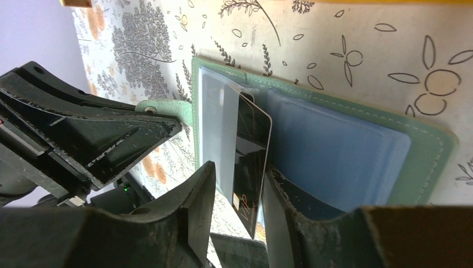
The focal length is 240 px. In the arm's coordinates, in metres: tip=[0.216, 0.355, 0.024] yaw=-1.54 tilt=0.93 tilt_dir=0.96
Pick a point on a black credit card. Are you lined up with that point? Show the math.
Black credit card: at (254, 139)
Spot straight below the gripper: (242, 164)
Offset right in the picture ≈ 0.011 m
Offset up in the picture ≈ 0.020 m
Picture right, in the arm's axes = (cos(yaw), sin(yaw)) = (cos(-1.54), sin(-1.54)) = (0.031, -1.000)
Picture up, in the arm's axes = (-sin(yaw), cos(yaw)) = (1.000, 0.031)
Move = offset right * picture right + offset up * picture up = 0.011 * (0.031, -1.000) + 0.020 * (1.000, 0.031) = (0.020, -0.010) m
Goal = tip + move = (0.216, 0.355) + (0.020, -0.010) = (0.236, 0.345) m
Length of the move = sqrt(0.020^2 + (-0.010)^2) = 0.022 m
Lined up (within 0.02 m)? 0.022 >= 0.02, so no
